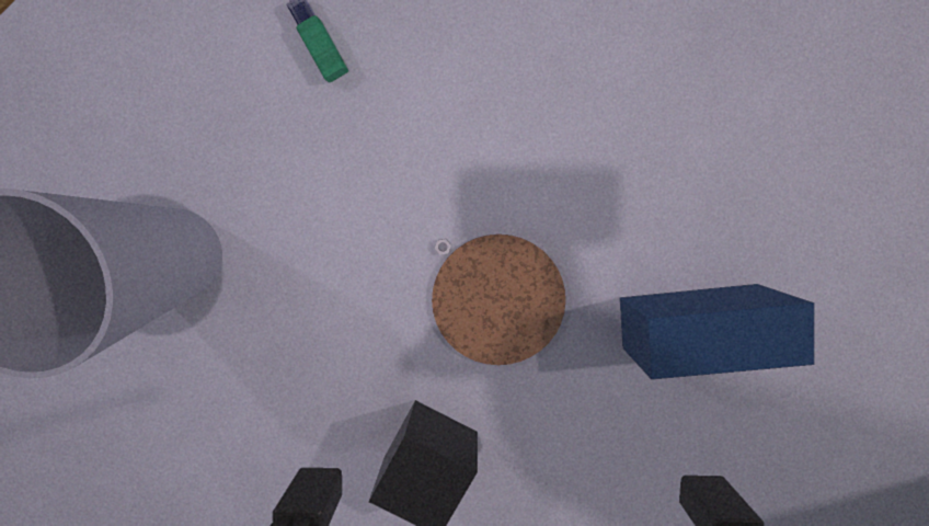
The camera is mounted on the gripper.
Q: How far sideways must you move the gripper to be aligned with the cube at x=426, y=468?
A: Left: 3.6 cm.
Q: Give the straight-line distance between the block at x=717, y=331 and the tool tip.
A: 20.0 cm.
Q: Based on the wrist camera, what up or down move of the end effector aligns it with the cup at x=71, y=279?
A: Up: 2.0 cm.
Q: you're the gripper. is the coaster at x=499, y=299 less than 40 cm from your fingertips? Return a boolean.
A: True
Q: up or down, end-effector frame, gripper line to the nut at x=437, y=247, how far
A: Up: 3.5 cm.
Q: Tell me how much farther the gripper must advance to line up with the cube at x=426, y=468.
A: 16.2 cm.
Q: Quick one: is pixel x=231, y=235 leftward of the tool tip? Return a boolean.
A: True
